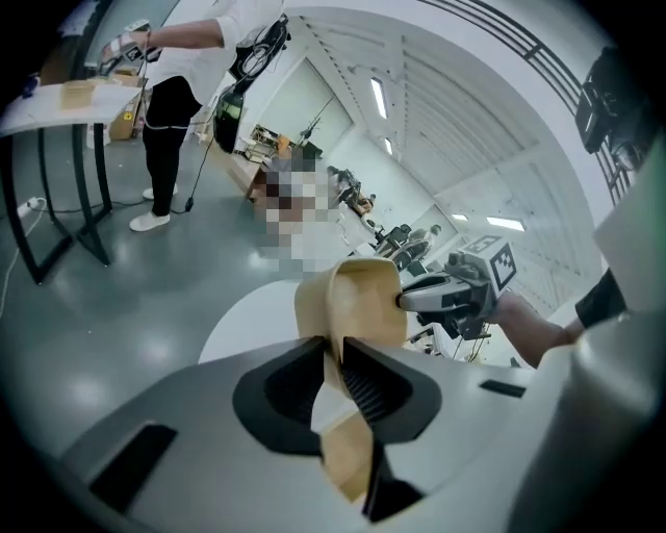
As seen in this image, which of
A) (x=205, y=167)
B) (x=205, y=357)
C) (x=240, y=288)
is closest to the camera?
(x=205, y=357)

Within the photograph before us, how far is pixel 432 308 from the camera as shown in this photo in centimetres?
18.0

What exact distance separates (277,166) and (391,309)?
1624 mm

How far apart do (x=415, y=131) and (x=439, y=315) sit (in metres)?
4.273

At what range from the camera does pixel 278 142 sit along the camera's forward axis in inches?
124.43

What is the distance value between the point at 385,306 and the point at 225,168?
2521 millimetres

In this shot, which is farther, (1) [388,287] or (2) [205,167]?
(2) [205,167]

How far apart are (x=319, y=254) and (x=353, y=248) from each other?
3.817ft

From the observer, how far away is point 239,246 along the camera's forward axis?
3.651ft

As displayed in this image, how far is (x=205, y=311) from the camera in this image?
26.33 inches

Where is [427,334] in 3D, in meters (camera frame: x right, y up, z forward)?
(1.128, -0.830, 1.607)

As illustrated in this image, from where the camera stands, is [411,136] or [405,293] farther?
[411,136]

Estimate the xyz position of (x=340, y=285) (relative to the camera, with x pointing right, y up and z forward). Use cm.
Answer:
(1.1, -2.6, 19.1)

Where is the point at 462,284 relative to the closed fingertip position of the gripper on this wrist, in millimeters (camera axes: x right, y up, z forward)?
(168, 26, 65)

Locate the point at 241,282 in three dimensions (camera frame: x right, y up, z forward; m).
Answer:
(-0.584, -0.117, 0.939)

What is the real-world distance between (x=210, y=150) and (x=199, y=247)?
2091 millimetres

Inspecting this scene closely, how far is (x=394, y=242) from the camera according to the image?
329.9cm

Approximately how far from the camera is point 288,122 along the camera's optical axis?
3.047m

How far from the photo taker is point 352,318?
0.659 feet

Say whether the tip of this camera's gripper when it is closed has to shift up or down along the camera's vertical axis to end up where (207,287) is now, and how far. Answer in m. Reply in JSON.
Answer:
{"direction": "down", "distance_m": 0.079}

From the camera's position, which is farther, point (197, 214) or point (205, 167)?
point (205, 167)

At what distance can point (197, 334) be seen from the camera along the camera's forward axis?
0.570m

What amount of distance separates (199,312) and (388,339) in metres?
0.881

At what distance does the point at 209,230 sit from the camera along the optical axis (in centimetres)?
98.8

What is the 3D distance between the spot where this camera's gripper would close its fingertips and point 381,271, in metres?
0.119

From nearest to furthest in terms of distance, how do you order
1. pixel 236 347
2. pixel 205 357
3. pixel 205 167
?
pixel 205 357 → pixel 236 347 → pixel 205 167

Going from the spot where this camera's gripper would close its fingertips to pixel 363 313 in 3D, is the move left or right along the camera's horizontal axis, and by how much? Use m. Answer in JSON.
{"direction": "right", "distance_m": 0.036}
